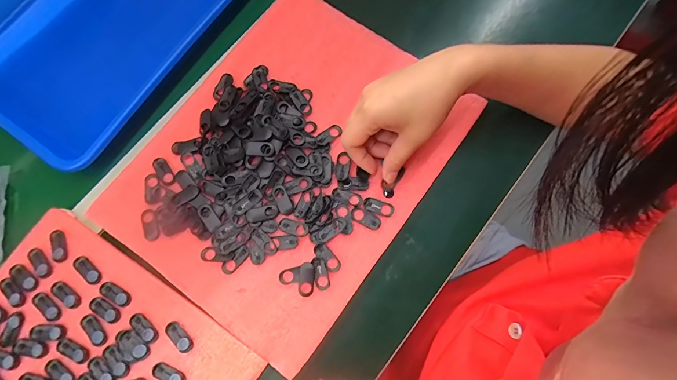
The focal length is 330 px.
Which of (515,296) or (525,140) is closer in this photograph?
(515,296)

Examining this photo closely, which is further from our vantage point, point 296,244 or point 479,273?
point 479,273

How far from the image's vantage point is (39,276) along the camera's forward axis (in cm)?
31.8

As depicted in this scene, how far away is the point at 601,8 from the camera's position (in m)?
0.419

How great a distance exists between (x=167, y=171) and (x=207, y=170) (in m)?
0.044

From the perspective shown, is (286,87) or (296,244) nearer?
(296,244)

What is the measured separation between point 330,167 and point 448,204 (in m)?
0.137

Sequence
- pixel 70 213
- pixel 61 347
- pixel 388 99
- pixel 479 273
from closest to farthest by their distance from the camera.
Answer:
pixel 388 99
pixel 61 347
pixel 70 213
pixel 479 273

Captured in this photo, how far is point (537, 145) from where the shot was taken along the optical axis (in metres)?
0.358

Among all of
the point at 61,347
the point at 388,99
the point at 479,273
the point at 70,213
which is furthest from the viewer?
the point at 479,273

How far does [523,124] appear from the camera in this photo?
0.358m

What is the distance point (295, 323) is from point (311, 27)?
1.070 ft

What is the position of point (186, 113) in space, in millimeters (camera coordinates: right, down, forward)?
(-164, -83, 357)

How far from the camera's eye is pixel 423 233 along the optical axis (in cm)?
33.9

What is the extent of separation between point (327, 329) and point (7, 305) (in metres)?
0.303

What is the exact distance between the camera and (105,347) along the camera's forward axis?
30.4 centimetres

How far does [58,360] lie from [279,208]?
0.793 feet

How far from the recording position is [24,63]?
0.414 metres

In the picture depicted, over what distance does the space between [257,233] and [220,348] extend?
109 mm

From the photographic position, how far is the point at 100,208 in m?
0.333

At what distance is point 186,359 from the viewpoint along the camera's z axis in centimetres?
30.3

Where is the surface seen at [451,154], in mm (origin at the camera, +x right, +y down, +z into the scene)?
(117, -36, 343)

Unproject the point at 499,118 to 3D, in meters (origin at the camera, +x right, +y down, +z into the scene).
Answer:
(0.174, -0.077, 0.357)
